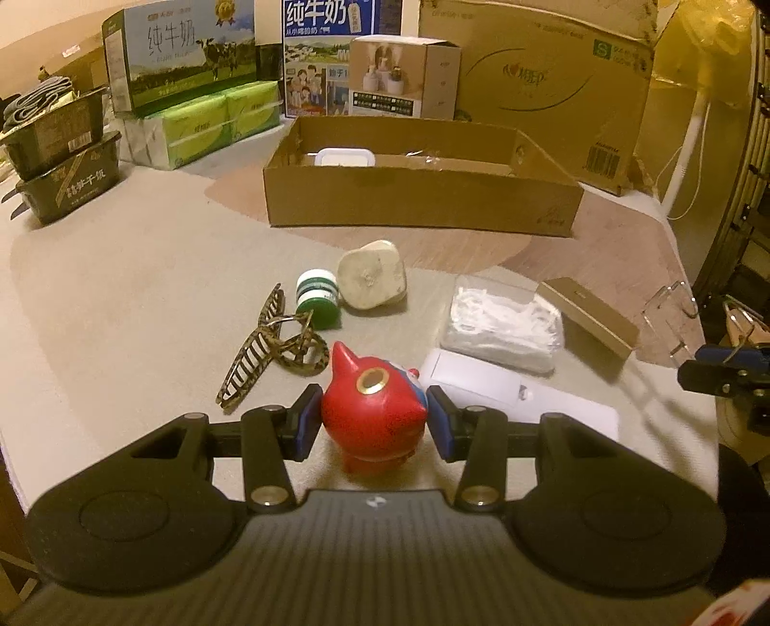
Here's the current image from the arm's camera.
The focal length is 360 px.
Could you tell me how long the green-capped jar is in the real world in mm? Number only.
44
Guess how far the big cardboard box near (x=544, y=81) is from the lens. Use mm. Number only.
444
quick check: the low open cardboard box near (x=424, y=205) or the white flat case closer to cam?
white flat case
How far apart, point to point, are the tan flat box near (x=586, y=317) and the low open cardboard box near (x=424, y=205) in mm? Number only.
189
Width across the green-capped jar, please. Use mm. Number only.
30
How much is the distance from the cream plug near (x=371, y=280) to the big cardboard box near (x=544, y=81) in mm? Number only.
472
